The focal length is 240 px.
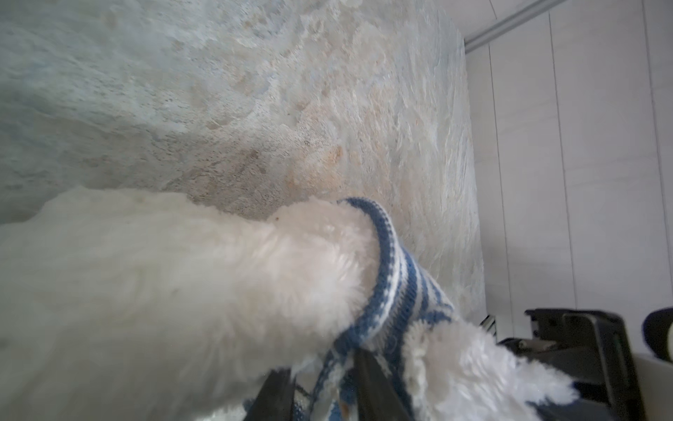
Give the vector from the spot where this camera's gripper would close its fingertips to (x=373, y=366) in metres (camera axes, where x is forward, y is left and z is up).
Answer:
(-0.016, -0.017, 0.006)

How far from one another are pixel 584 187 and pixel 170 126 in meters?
0.802

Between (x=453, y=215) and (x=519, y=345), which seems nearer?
(x=519, y=345)

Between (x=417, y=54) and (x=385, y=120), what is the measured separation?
19.6 centimetres

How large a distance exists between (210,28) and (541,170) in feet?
2.488

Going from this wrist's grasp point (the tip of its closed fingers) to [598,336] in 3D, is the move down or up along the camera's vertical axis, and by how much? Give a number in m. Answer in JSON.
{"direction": "down", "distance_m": 0.020}

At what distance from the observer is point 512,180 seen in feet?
2.072

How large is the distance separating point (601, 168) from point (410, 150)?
0.499 metres

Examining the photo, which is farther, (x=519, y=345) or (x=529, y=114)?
(x=529, y=114)

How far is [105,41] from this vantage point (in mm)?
132

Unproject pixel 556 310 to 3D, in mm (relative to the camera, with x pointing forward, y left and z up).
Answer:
(199, -197, -68)

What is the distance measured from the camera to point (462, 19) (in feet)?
1.996

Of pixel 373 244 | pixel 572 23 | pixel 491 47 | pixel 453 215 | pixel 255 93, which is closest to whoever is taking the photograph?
pixel 373 244

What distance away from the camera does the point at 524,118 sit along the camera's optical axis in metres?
0.611

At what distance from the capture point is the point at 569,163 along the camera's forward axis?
558mm

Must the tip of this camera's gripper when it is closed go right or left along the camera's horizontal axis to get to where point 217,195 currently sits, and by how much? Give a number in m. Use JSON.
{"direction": "left", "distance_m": 0.076}

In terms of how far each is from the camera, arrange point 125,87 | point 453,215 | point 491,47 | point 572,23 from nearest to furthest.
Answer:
point 125,87 < point 453,215 < point 572,23 < point 491,47

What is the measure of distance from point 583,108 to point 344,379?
80.0 cm

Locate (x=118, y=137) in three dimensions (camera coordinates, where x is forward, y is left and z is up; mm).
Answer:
(133, 117, 46)

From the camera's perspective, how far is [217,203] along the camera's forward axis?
0.167 metres

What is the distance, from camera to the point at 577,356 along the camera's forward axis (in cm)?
15.7

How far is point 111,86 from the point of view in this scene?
0.132 metres

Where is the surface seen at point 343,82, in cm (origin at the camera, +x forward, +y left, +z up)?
(27.4, -2.1, 15.4)

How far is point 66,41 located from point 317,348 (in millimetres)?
188

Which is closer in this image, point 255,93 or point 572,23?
point 255,93

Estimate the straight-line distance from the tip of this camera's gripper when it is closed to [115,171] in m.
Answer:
0.145

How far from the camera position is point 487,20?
2.029ft
